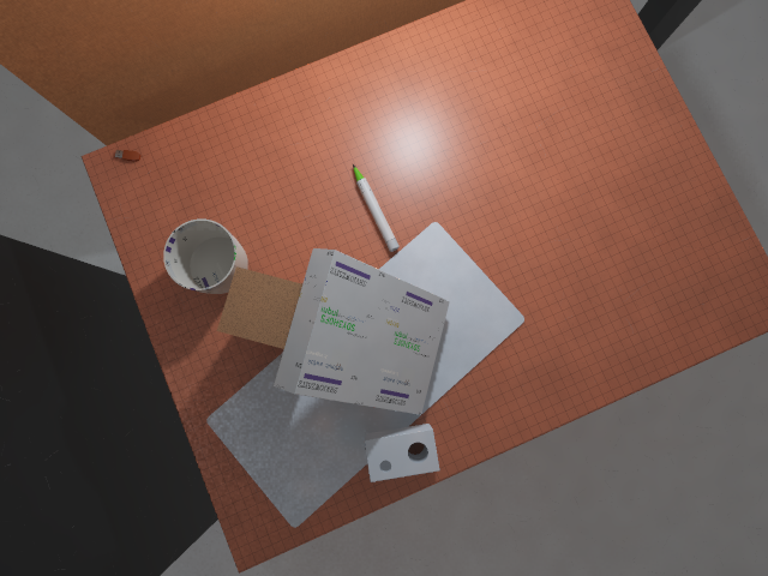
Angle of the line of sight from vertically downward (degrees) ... 8°
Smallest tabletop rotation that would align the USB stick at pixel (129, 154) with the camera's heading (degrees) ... 82°
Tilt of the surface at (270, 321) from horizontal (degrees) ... 0°
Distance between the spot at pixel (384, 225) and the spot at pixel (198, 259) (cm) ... 28.4 centimeters
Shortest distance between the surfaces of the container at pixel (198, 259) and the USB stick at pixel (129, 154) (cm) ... 16.2 centimeters
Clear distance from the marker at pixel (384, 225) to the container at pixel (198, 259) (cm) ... 19.5 centimeters
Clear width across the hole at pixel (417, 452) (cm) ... 2.7 centimeters
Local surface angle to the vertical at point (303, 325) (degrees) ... 48°
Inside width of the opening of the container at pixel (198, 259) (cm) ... 9.4 centimeters
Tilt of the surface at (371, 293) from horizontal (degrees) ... 48°
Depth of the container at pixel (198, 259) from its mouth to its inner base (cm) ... 8.1 centimeters
